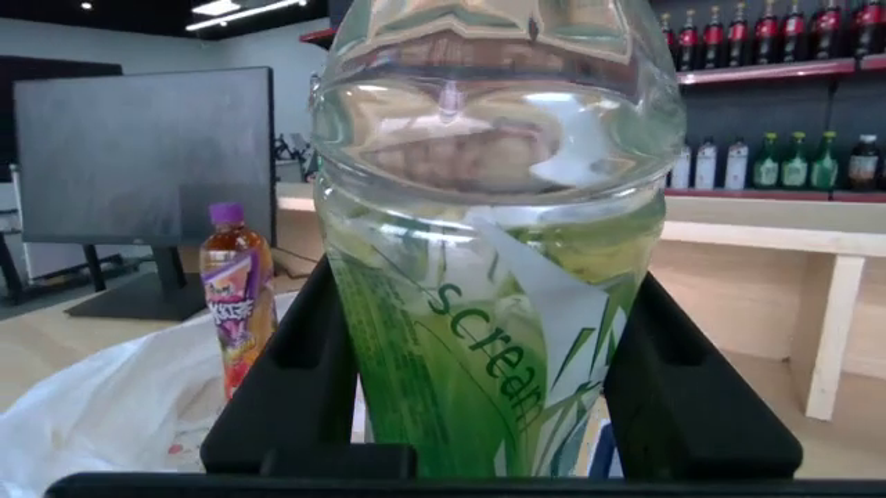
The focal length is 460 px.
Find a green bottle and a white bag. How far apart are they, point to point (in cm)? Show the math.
Green bottle: at (823, 177), depth ≈ 149.1 cm
White bag: at (118, 415), depth ≈ 43.0 cm
Offset in the image plane ≈ 162.0 cm
Depth offset = 149.1 − 43.0 = 106.1 cm
Straight-line distance = √(offset in the image plane² + depth offset²) = √(162.0² + 106.1²) = 193.7 cm
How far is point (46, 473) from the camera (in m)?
0.348
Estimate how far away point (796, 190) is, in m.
1.538
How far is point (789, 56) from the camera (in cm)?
146.6
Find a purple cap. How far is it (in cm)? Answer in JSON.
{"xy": [226, 212], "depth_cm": 43.8}
